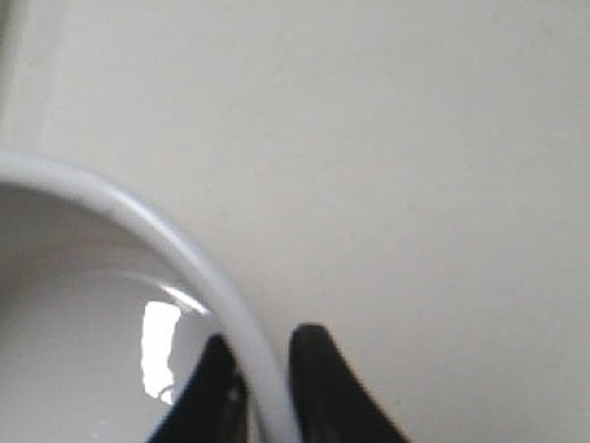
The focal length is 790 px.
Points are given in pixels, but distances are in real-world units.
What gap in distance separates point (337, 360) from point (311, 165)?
0.11 m

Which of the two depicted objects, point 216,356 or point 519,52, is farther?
point 519,52

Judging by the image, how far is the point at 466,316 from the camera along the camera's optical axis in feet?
0.70

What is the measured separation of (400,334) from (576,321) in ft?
0.16

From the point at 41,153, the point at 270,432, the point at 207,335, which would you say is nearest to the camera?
the point at 270,432

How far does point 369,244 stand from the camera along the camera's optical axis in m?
0.21

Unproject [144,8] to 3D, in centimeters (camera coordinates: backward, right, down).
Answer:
(-21.2, -4.1, -5.8)

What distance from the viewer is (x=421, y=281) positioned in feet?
0.70

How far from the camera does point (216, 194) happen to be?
0.678ft

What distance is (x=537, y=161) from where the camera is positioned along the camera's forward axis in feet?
0.73

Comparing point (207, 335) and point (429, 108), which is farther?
point (429, 108)

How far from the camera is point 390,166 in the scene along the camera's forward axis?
216mm

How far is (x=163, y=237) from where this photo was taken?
10.7 centimetres

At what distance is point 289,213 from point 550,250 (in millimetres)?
72

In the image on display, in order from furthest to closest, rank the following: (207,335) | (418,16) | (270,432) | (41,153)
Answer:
(418,16) → (41,153) → (207,335) → (270,432)

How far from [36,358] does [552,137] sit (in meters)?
0.15

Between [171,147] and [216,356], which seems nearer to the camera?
[216,356]

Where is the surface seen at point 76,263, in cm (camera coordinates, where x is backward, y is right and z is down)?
(-16.1, -4.4, 0.9)

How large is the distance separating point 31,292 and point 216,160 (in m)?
0.07

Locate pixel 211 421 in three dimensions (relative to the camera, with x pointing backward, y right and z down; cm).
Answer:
(-8.8, -0.9, 2.2)

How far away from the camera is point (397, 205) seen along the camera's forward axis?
8.45 inches

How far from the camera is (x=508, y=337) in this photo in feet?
0.70

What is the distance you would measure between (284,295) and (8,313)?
0.07m
